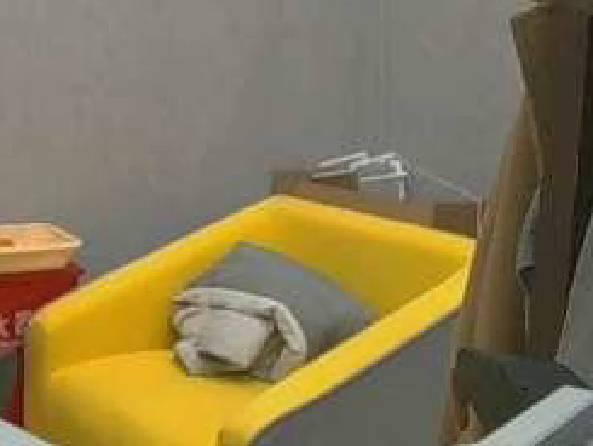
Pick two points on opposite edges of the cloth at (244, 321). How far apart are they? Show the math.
Physical size ≈ 35.9 cm
Endpoints: (180, 362), (320, 275)
Size in pixels = √((320 - 180)² + (362 - 275)²) = 165 px
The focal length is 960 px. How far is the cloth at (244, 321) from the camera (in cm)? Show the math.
Depth = focal length × physical size / size in pixels = 960 × 35.9 / 165 = 208.9 cm
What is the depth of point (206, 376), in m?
2.008
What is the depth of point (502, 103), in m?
2.462
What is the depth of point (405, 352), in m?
1.693
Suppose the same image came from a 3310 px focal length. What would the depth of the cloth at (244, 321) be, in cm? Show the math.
Depth = focal length × physical size / size in pixels = 3310 × 35.9 / 165 = 720.2 cm
